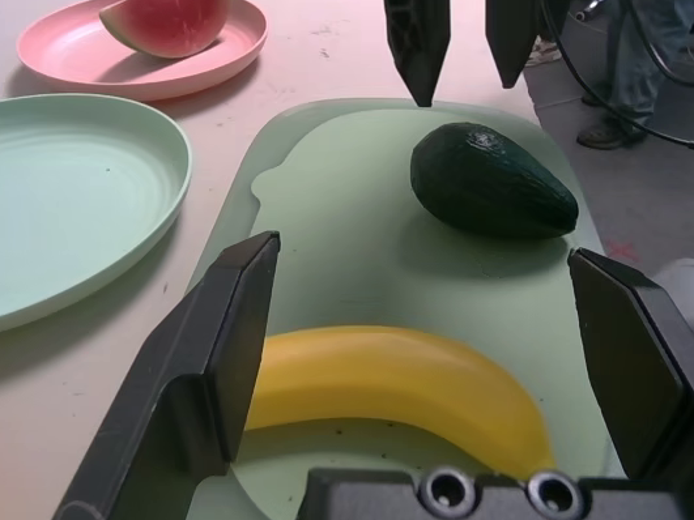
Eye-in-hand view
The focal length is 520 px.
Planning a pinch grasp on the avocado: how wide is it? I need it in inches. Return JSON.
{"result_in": 2.1}
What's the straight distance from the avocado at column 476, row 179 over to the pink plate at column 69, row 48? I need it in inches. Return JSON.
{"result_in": 16.1}
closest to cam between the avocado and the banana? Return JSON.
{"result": "banana"}
